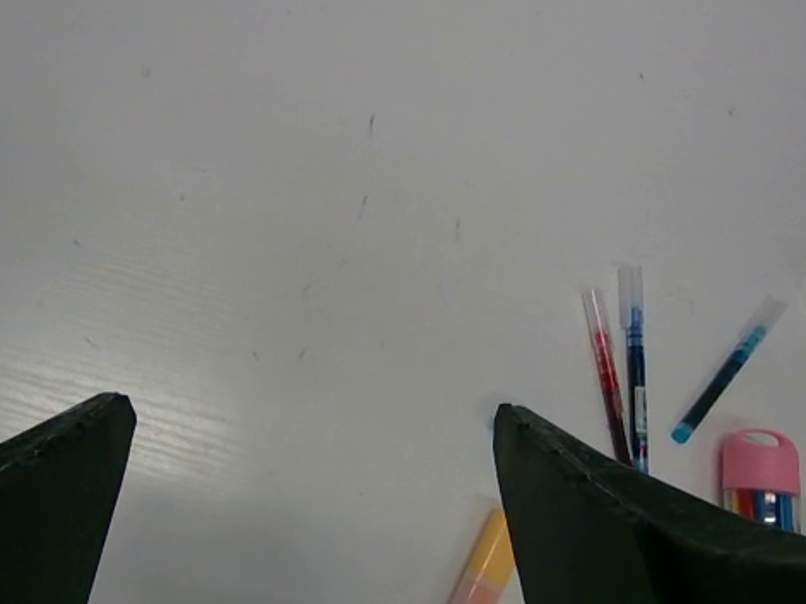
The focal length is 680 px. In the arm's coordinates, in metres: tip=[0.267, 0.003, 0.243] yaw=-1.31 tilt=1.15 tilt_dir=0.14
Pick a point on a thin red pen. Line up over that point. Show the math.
Thin red pen: pixel (592, 300)
Going straight down, the gripper lands at: (212, 473)
Offset right in the image ≈ 0.244 m
Offset up in the image ≈ 0.118 m
Image right, in the arm's axes = (cos(yaw), sin(yaw)) = (cos(-1.31), sin(-1.31)) = (0.258, -0.966)
Image up, in the arm's axes = (-sin(yaw), cos(yaw)) = (0.966, 0.258)
Move = offset right × image right + offset up × image up = 0.244 × (0.258, -0.966) + 0.118 × (0.966, 0.258) = (0.177, -0.205) m
New position = tip + move = (0.267, 0.003) + (0.177, -0.205) = (0.444, -0.202) m
Length of the move = √(0.177² + (-0.205)²) = 0.271 m
Lined up to begin with (within 0.02 m)? 0.271 ≥ 0.02, so no
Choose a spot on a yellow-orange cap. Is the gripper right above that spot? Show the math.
Yellow-orange cap: pixel (490, 565)
Going straight down, the gripper lands at: (212, 473)
Offset right in the image ≈ 0.156 m
Offset up in the image ≈ -0.049 m
Image right, in the arm's axes = (cos(yaw), sin(yaw)) = (cos(-1.31), sin(-1.31)) = (0.258, -0.966)
Image up, in the arm's axes = (-sin(yaw), cos(yaw)) = (0.966, 0.258)
Move = offset right × image right + offset up × image up = 0.156 × (0.258, -0.966) + (-0.049) × (0.966, 0.258) = (-0.007, -0.163) m
New position = tip + move = (0.267, 0.003) + (-0.007, -0.163) = (0.260, -0.160) m
Length of the move = √((-0.007)² + (-0.163)²) = 0.163 m
Lined up (within 0.02 m)? 0.163 ≥ 0.02, so no
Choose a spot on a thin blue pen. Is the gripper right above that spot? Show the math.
Thin blue pen: pixel (630, 278)
Going straight down, the gripper lands at: (212, 473)
Offset right in the image ≈ 0.276 m
Offset up in the image ≈ 0.137 m
Image right, in the arm's axes = (cos(yaw), sin(yaw)) = (cos(-1.31), sin(-1.31)) = (0.258, -0.966)
Image up, in the arm's axes = (-sin(yaw), cos(yaw)) = (0.966, 0.258)
Move = offset right × image right + offset up × image up = 0.276 × (0.258, -0.966) + 0.137 × (0.966, 0.258) = (0.204, -0.231) m
New position = tip + move = (0.267, 0.003) + (0.204, -0.231) = (0.471, -0.228) m
Length of the move = √(0.204² + (-0.231)²) = 0.308 m
Lined up (within 0.02 m)? 0.308 ≥ 0.02, so no
